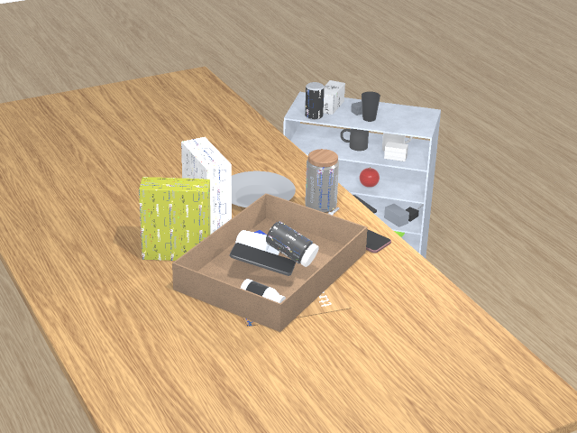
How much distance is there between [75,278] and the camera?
104.81 inches

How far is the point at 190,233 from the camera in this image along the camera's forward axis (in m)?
2.692

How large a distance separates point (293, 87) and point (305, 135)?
68.14 inches

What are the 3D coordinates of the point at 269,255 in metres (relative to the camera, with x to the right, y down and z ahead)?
(-0.047, 0.094, 2.666)

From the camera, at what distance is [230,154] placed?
127.09 inches

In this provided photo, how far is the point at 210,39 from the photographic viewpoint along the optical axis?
6.442 meters

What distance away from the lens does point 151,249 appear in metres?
2.719

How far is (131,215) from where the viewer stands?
9.584 ft

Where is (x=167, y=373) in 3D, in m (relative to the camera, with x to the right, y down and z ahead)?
(-0.258, 0.333, 2.363)

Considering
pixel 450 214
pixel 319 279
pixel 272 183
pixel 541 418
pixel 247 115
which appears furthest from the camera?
pixel 450 214

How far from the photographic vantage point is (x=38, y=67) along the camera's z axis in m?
6.037

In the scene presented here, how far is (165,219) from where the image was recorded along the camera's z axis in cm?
267.4

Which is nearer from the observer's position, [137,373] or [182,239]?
[137,373]

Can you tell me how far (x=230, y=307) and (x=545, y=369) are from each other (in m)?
0.715

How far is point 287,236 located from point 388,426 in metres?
0.581

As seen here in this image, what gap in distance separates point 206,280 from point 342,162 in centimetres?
183.0

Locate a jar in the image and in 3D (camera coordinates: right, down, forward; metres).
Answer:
(322,180), at (0.088, -0.093, 2.897)

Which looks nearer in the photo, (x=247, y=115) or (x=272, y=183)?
(x=272, y=183)

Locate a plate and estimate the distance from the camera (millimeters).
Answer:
(259, 185), 3063 millimeters
